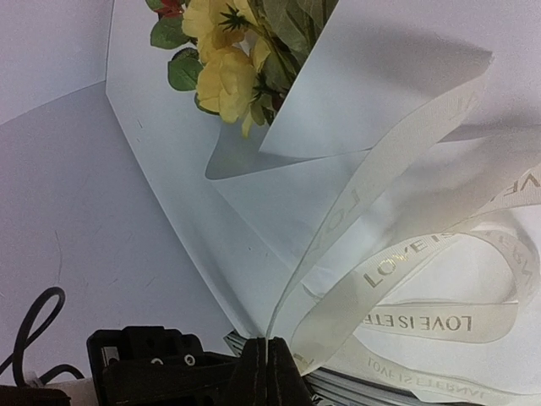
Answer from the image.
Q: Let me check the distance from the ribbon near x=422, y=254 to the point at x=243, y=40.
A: 17.3 cm
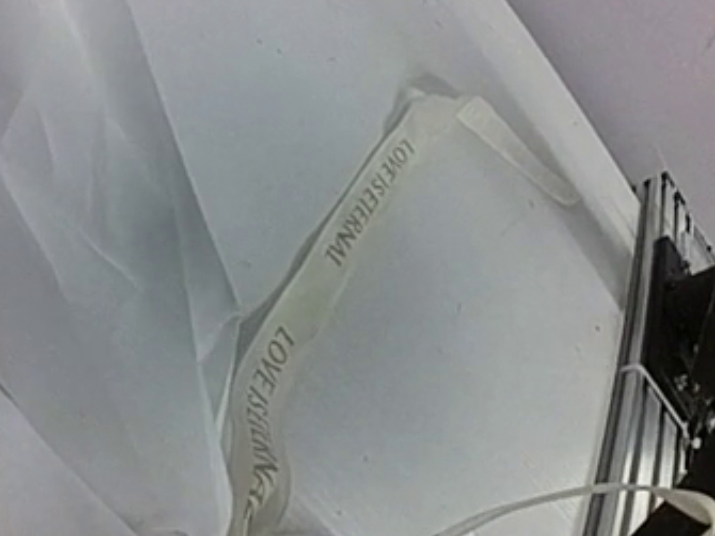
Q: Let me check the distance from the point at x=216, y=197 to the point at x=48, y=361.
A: 17.1 cm
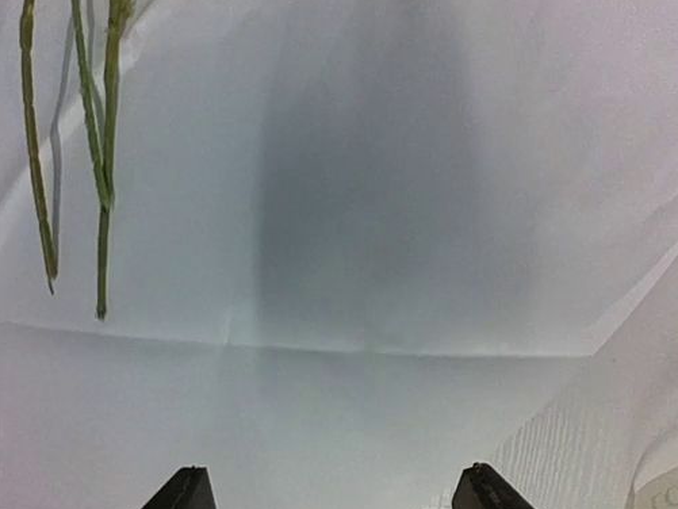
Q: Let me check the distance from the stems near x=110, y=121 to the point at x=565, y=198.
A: 21.4 cm
